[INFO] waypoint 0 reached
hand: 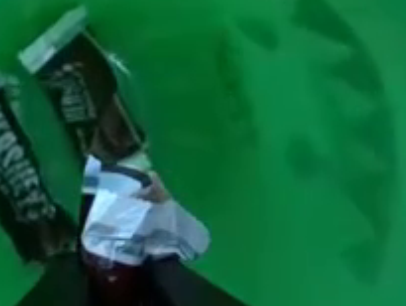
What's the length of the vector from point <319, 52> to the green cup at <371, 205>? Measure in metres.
The straight-line distance between point <319, 52> and the green cup at <371, 205> is 0.047 m.
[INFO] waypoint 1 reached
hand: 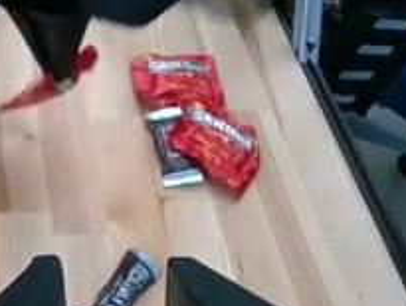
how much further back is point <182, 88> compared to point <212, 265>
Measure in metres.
Subtracting the depth of point <212, 265> from that of point <182, 88> gives 0.093 m.
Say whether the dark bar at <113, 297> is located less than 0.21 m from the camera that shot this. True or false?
False.
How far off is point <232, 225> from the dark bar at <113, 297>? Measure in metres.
The estimated distance from point <232, 225> to the dark bar at <113, 297> is 0.130 m.
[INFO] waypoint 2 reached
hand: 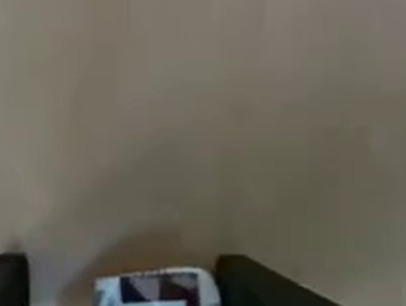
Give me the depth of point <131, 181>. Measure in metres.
Looking through the camera, point <131, 181> is about 0.096 m away.
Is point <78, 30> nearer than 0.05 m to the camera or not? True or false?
False.
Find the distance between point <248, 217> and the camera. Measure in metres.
The camera sees point <248, 217> at a depth of 0.103 m.
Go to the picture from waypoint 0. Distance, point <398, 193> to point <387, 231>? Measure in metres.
From point <398, 193> to point <387, 231> it is 0.012 m.
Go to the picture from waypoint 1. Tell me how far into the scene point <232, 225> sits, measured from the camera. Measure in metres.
In camera coordinates, point <232, 225> has a depth of 0.524 m.
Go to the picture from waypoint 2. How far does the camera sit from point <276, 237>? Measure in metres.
Point <276, 237> appears at a camera distance of 0.105 m.
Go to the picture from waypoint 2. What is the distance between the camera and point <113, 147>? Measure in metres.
The scene depth at point <113, 147> is 0.093 m.
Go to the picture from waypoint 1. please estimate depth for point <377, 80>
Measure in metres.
Looking through the camera, point <377, 80> is about 0.900 m away.
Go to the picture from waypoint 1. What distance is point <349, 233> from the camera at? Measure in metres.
Seen from the camera, point <349, 233> lies at a depth of 0.561 m.
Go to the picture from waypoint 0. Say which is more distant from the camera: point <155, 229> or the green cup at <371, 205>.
Ranking point <155, 229> and the green cup at <371, 205> by depth, the farther comes out as the green cup at <371, 205>.
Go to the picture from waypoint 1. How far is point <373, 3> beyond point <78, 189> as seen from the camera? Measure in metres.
The front-to-back separation from point <78, 189> back to point <373, 3> is 0.299 m.
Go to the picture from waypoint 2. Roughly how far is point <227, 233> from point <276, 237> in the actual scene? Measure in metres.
Point <227, 233> and point <276, 237> sit about 0.008 m from each other.
